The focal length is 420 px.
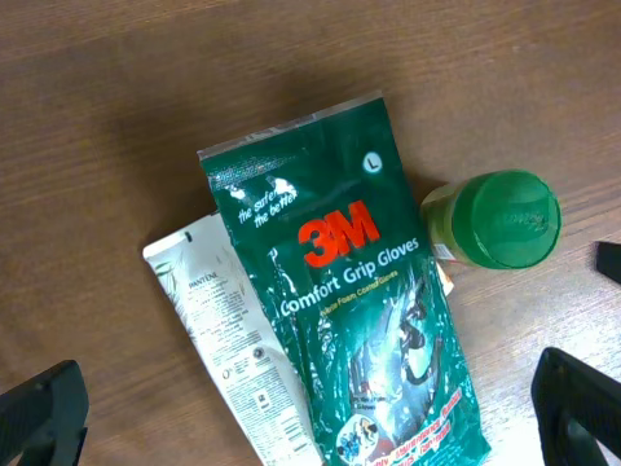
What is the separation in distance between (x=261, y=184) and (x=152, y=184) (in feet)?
0.351

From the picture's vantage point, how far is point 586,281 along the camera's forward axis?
15.02 inches

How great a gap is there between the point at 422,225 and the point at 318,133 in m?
0.103

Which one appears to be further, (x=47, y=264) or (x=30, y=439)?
(x=47, y=264)

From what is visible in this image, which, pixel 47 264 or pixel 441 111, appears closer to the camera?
pixel 47 264

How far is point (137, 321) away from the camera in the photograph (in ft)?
1.007

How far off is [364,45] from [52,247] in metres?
0.290

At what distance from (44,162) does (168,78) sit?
0.110m

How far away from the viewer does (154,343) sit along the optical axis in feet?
1.012

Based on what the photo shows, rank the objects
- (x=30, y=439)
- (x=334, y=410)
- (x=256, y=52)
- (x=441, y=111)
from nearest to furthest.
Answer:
(x=30, y=439), (x=334, y=410), (x=256, y=52), (x=441, y=111)

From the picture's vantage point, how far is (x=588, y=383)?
7.3cm

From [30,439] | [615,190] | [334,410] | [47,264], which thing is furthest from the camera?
[615,190]

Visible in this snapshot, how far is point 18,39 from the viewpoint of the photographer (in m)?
0.300

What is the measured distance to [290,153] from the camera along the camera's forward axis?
0.265 m

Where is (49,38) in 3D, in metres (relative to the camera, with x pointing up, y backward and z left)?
(0.145, -0.304, 0.194)

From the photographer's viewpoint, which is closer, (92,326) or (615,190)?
(92,326)

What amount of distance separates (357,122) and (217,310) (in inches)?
6.33

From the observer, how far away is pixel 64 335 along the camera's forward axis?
11.69 inches

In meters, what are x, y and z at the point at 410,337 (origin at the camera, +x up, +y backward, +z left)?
(-0.074, -0.299, -0.071)

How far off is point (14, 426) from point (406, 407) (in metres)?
0.269

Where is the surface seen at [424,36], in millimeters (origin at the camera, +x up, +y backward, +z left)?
(168, -362, -98)

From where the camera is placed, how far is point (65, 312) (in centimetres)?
29.8

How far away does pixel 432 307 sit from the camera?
311 millimetres
